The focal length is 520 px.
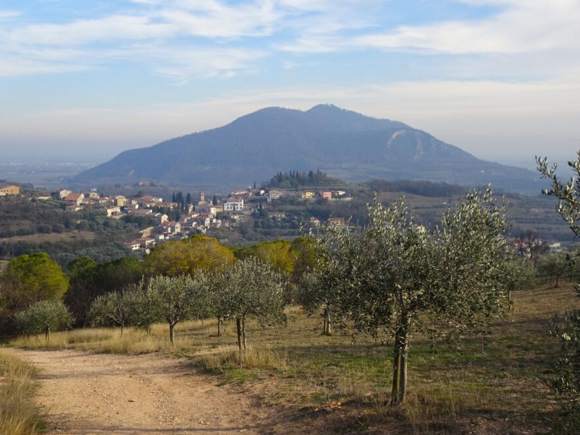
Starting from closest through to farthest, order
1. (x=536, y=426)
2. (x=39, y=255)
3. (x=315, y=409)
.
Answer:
(x=536, y=426) < (x=315, y=409) < (x=39, y=255)

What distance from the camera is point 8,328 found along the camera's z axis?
37.1 metres

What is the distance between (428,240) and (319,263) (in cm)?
233

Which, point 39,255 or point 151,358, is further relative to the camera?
point 39,255

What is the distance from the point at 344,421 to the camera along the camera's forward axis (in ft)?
33.0

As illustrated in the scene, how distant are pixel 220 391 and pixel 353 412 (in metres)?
4.80

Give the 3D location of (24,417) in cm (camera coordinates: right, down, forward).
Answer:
(-499, 377, 949)

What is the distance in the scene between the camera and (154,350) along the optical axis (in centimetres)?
2185

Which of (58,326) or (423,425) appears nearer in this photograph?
(423,425)

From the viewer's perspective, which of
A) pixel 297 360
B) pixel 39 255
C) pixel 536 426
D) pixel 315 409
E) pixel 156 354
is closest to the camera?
pixel 536 426

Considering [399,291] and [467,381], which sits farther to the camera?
[467,381]

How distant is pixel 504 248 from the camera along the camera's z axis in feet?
31.6

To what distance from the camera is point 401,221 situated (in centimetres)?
999

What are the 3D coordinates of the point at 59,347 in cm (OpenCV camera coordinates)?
(-1248, 702, 2748)

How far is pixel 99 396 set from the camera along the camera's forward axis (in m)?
13.7

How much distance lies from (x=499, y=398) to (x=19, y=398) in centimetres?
1004

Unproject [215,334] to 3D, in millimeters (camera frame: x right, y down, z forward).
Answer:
(-4092, 6449, 28266)

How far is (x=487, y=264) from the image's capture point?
30.2ft

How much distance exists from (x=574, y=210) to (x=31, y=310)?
1373 inches

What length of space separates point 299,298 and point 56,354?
47.0 ft

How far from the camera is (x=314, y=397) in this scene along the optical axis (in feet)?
39.5

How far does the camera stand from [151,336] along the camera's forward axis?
87.0 ft

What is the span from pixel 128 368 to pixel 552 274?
3279cm
